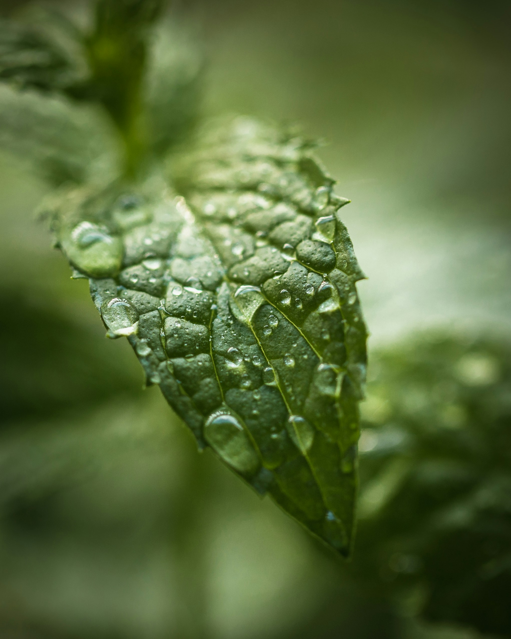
real distance the small water bead at [300, 432] to the large water droplet at [231, 442] - 0.7 centimeters
real distance the surface at [120, 305] to the green leaf at [240, 310] - 1.3 centimeters
real distance the surface at [176, 291] to the surface at [237, 188] - 2.1 centimeters
distance from camera to the small water bead at [300, 432] - 7.9 centimeters
depth at the large water droplet at [231, 442] - 7.8 centimeters
range to the green leaf at [240, 310] - 8.3 centimeters
the surface at [193, 326] distance to camera - 8.1 centimeters
